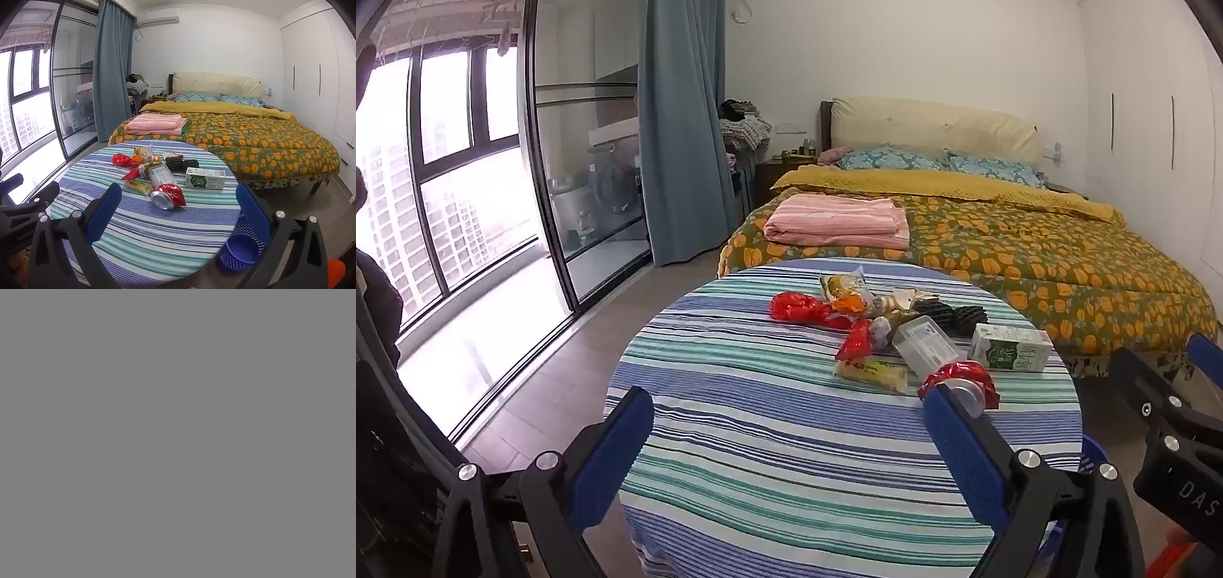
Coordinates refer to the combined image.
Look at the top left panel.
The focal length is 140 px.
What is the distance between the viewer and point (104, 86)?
1.617 m

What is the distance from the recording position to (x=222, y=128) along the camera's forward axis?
90.4cm

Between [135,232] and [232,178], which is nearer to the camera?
[135,232]

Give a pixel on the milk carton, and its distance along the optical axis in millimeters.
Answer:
(205, 178), 393 millimeters

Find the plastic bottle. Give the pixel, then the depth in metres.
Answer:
(139, 158), 0.473 metres

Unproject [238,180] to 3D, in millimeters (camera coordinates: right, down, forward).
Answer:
(317, 188, 654)

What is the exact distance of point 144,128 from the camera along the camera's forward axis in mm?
790

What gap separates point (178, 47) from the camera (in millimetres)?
2174

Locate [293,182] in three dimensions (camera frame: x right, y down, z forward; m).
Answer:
(0.818, 0.263, 0.699)

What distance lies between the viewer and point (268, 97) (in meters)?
2.254

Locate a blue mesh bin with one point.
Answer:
(241,247)

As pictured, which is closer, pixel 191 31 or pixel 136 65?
pixel 191 31

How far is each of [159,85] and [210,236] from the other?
107.80 inches

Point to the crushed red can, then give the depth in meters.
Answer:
(168, 196), 0.307 meters

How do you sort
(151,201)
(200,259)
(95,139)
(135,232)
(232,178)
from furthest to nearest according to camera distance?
(95,139)
(232,178)
(151,201)
(135,232)
(200,259)

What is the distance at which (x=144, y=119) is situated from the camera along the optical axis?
86.5 centimetres

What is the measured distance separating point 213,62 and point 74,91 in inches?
109.18

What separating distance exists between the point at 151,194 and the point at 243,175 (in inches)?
19.94

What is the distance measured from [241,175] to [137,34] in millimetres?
3122

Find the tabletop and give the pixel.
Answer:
(137,233)

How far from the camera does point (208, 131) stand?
2.617 ft

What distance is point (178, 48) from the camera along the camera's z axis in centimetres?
218.0
